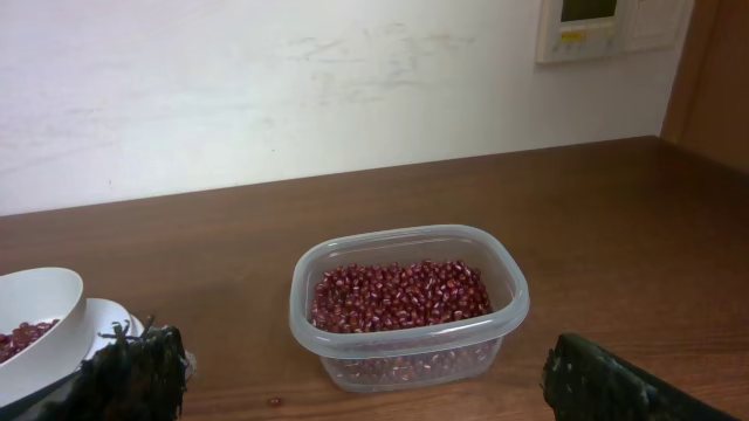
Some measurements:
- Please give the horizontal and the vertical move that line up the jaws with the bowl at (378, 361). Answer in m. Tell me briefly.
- Shift it 0.004 meters right and 0.117 meters down.
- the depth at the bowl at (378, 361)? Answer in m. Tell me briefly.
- Looks like 0.241 meters.
